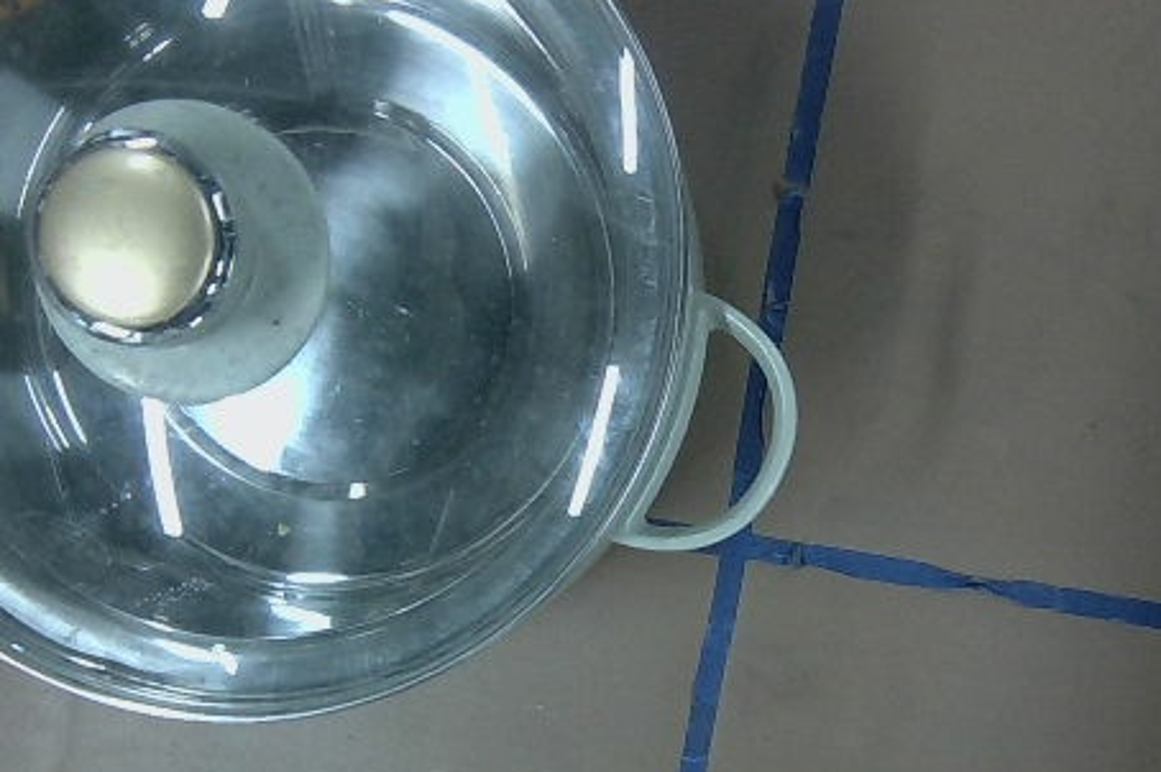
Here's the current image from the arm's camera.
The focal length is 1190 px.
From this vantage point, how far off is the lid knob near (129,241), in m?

approximately 0.245 metres

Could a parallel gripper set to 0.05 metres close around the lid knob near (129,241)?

yes

